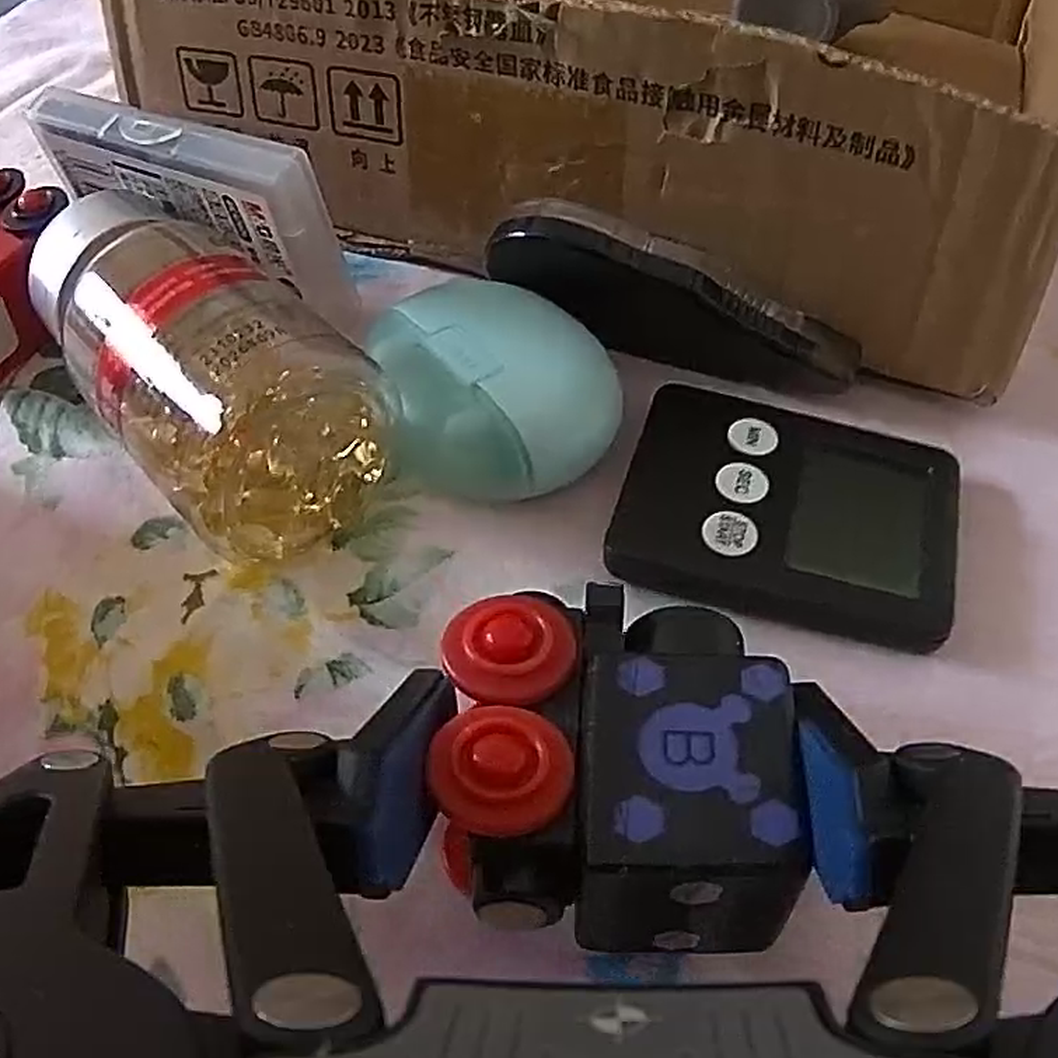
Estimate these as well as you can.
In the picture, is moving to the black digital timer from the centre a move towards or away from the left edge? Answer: away from
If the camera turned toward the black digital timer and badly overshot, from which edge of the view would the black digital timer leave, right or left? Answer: left
